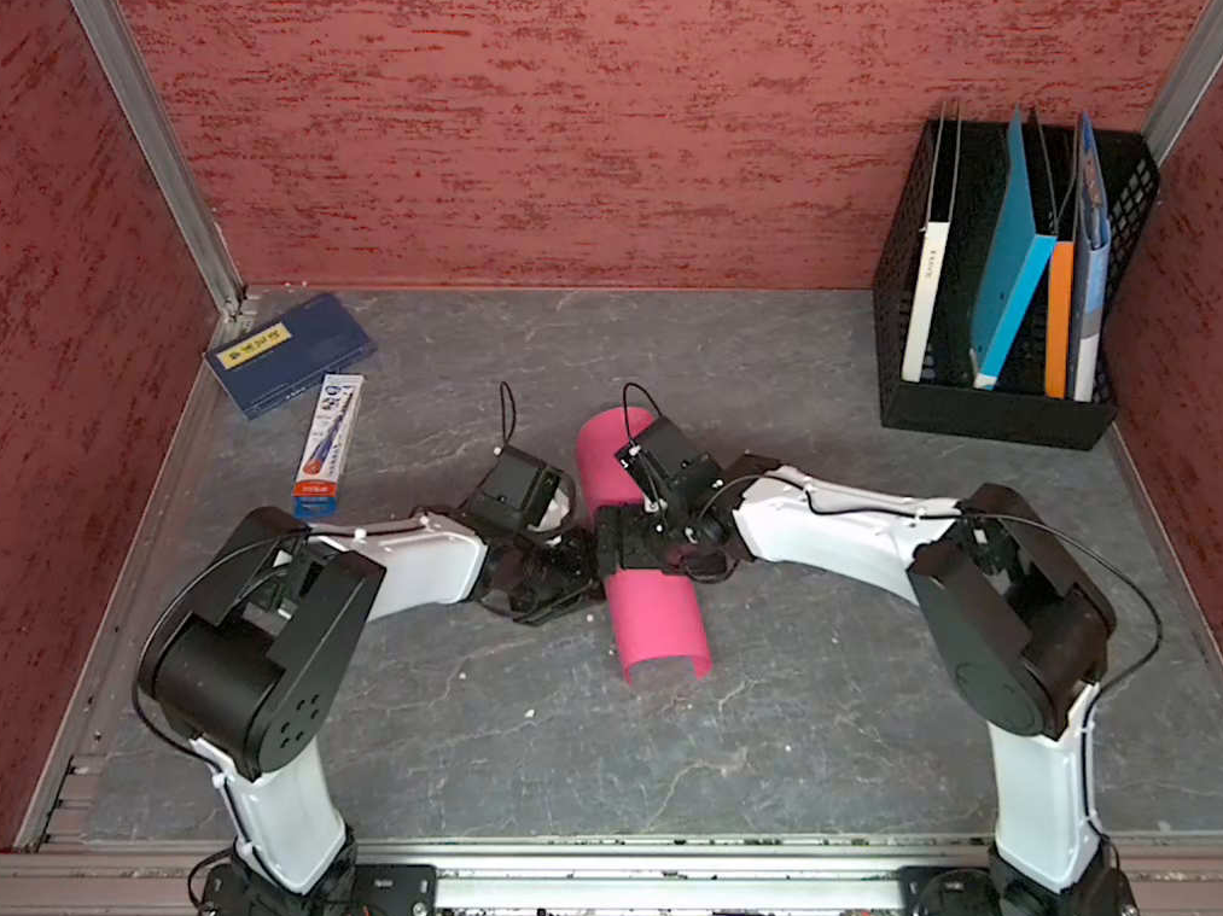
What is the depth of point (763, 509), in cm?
66.9
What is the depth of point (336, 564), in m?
0.511
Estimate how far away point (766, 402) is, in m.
1.121
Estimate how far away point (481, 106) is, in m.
1.034
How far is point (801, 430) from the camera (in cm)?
109.0
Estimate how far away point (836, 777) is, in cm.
83.4
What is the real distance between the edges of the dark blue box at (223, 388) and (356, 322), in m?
0.187
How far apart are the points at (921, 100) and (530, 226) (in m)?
0.512
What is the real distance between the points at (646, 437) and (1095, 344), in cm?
53.9
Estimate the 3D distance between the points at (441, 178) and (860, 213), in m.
0.553
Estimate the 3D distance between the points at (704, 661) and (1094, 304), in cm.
54.6
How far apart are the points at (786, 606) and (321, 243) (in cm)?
78.2
